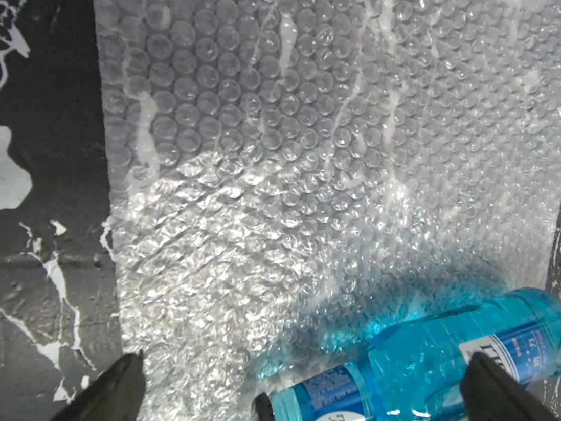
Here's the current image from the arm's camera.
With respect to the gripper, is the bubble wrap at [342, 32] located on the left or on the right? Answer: From the hand's current position, the bubble wrap at [342, 32] is to the right.
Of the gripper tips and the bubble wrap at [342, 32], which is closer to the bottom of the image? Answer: The gripper tips are closer to the bottom edge than the bubble wrap at [342, 32].
